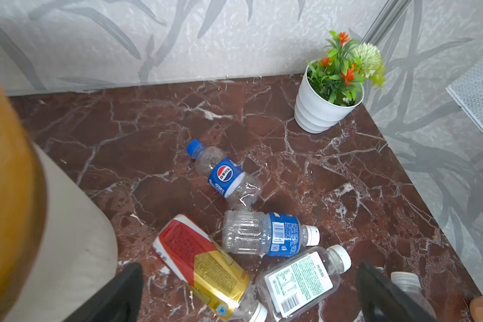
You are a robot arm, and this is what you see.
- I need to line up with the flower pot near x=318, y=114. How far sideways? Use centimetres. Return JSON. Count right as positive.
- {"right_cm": 15.2}
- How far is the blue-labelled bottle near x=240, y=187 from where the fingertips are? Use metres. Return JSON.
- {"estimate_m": 0.271}
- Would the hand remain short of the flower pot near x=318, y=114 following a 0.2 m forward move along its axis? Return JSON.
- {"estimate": true}
